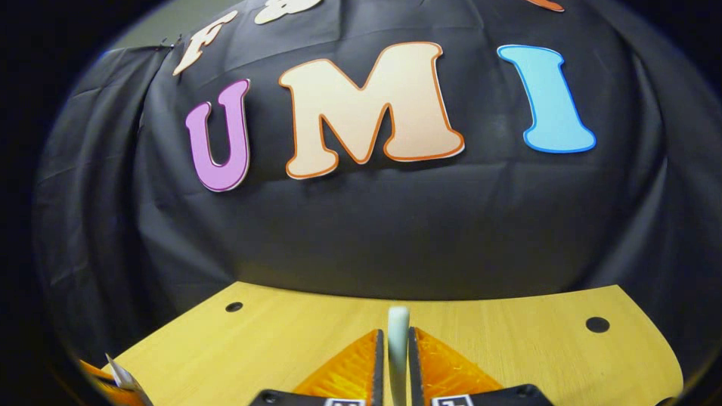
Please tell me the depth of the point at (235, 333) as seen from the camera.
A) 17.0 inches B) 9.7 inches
A) 17.0 inches
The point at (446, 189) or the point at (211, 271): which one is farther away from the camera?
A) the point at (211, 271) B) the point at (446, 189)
A) the point at (211, 271)
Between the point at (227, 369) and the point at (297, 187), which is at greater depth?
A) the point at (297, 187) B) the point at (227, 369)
A) the point at (297, 187)
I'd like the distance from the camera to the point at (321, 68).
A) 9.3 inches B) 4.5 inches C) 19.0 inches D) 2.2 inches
C) 19.0 inches
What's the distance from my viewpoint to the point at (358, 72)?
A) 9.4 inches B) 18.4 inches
B) 18.4 inches
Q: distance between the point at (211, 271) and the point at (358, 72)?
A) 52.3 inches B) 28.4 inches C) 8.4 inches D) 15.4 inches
B) 28.4 inches
